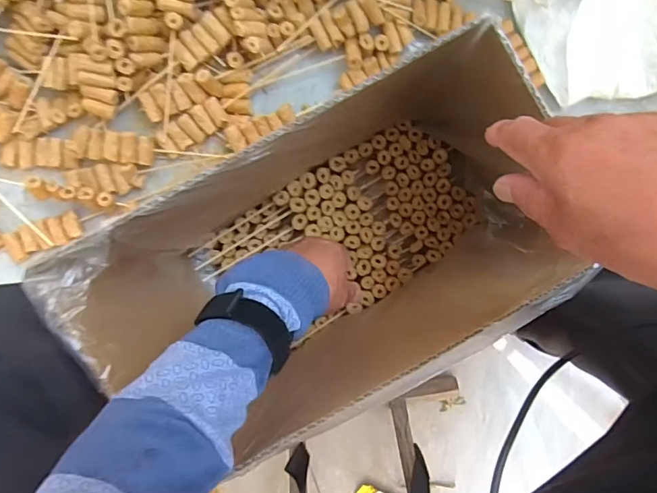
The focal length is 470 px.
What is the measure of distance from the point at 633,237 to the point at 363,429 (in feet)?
1.976

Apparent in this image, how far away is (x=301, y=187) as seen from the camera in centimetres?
58.9

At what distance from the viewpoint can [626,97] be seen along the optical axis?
60.6cm

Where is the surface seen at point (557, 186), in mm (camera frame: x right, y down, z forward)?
(110, -29, 215)

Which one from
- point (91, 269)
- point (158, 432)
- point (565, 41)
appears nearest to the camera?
point (158, 432)

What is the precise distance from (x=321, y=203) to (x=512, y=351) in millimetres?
345

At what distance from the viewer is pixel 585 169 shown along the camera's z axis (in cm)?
20.4

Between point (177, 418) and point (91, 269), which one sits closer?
point (177, 418)

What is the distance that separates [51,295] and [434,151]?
1.399 feet

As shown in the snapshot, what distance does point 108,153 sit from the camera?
640 mm

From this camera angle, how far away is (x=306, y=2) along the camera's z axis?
24.14 inches

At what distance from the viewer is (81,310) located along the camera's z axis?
0.359 m

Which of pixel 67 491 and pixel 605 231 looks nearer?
pixel 605 231

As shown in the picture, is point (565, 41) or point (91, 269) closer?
point (91, 269)

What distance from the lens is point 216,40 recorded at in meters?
0.606

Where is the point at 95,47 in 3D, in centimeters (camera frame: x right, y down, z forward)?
(-26.3, -22.9, 58.3)

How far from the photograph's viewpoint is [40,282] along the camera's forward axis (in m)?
0.354

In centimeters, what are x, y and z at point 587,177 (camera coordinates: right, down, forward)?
(11.8, -3.1, 20.2)

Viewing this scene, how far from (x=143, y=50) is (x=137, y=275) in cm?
31.6

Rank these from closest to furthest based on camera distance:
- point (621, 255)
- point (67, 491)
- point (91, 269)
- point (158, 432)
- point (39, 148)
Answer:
point (621, 255) → point (67, 491) → point (158, 432) → point (91, 269) → point (39, 148)

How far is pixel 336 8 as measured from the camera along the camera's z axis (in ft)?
1.954

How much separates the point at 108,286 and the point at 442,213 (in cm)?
38.7
